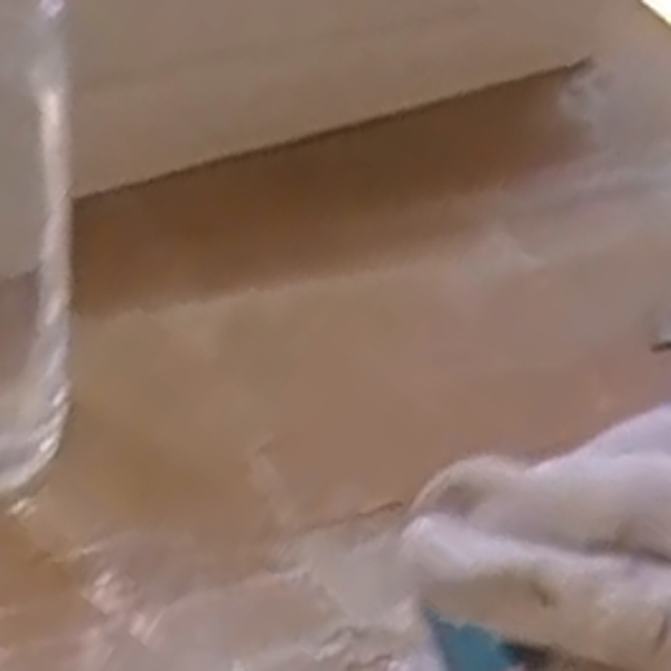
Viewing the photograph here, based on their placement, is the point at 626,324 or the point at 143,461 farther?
the point at 626,324

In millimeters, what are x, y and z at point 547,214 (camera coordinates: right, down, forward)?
(73, -42, 582)

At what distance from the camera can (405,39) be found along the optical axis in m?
0.59

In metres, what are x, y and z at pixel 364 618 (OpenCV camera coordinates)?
(0.008, 0.074, 0.439)

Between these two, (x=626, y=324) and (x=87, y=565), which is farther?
(x=626, y=324)

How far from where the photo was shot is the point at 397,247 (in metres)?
0.57

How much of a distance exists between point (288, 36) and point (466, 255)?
0.10 m

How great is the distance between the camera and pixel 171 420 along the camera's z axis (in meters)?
0.49

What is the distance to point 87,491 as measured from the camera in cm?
46.2

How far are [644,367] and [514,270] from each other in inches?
2.16

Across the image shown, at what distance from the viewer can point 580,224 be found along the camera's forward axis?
0.58m

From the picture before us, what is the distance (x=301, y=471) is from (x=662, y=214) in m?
0.18

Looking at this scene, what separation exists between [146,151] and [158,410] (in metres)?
0.12

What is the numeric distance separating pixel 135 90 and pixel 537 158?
0.493 feet

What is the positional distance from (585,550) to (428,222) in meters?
0.23

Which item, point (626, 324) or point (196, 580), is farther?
point (626, 324)

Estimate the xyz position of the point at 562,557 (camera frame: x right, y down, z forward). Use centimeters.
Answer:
(4.8, 4.8, 36.1)

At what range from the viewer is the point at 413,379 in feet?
1.66

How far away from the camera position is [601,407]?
20.44 inches

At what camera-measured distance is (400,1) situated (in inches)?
22.76

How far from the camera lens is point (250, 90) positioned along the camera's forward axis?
57.5 cm
